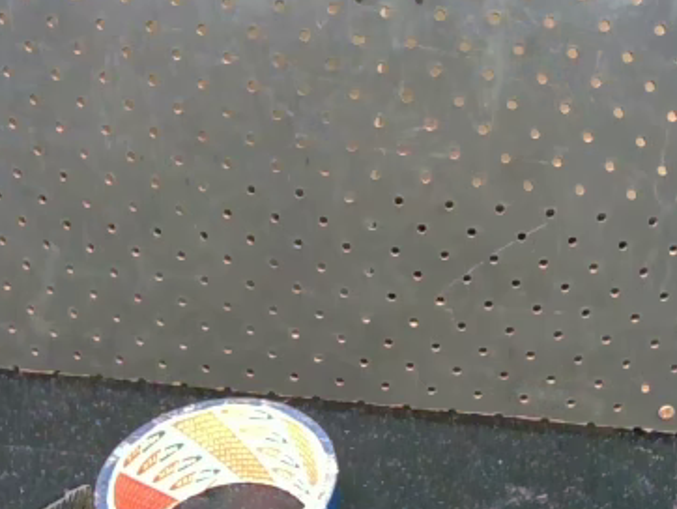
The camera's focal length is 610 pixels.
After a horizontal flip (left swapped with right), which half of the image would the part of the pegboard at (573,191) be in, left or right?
Left.
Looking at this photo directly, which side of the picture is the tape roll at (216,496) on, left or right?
Left.
